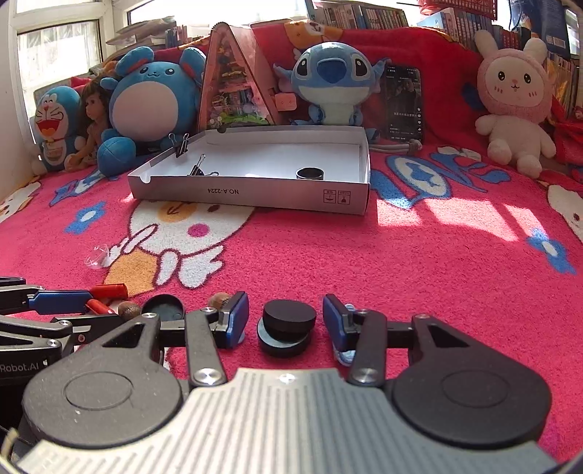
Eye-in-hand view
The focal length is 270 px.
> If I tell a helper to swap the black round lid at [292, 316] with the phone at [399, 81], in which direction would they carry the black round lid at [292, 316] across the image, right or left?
right
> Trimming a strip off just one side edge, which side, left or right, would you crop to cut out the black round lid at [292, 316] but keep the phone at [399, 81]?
left
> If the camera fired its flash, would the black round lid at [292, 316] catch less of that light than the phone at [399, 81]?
no
